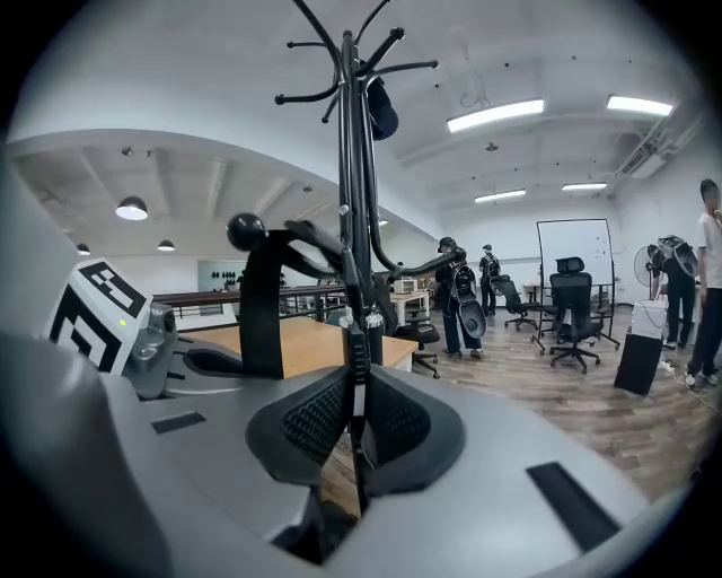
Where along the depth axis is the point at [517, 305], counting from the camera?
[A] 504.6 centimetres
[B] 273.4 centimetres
B
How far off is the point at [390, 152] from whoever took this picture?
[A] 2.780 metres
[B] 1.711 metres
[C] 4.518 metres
A
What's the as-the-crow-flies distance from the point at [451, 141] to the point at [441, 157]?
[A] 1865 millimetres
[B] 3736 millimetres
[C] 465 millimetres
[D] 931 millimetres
C
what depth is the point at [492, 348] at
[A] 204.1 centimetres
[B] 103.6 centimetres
A
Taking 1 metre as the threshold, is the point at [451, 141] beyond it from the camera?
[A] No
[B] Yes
B
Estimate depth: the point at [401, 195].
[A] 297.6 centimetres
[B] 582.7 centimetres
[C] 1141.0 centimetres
A
